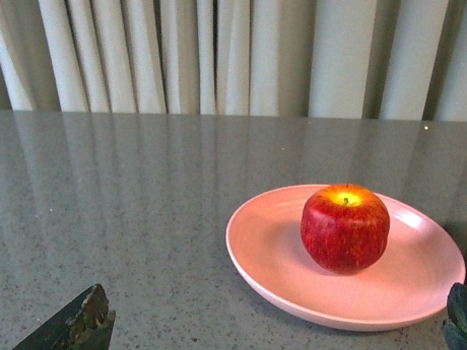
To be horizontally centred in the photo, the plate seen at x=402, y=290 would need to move left.
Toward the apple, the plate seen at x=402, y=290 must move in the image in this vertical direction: up.
